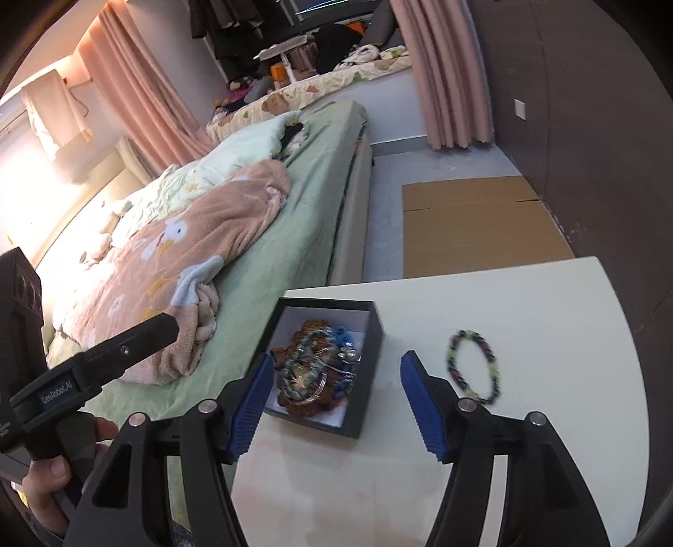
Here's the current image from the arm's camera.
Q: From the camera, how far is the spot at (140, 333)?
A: 10.8 cm
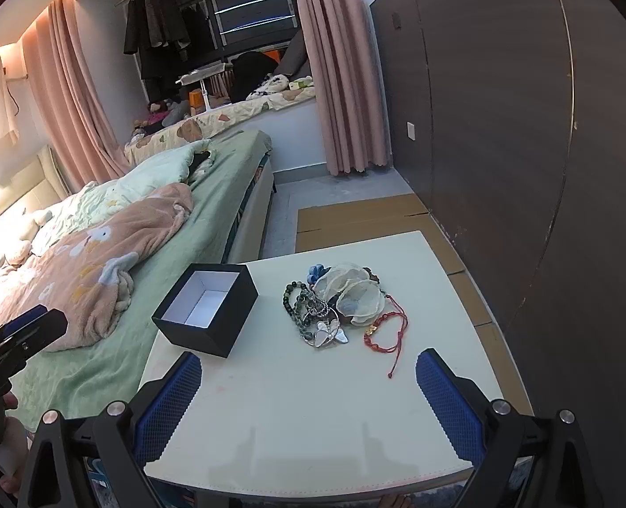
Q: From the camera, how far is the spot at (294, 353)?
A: 31.3 cm
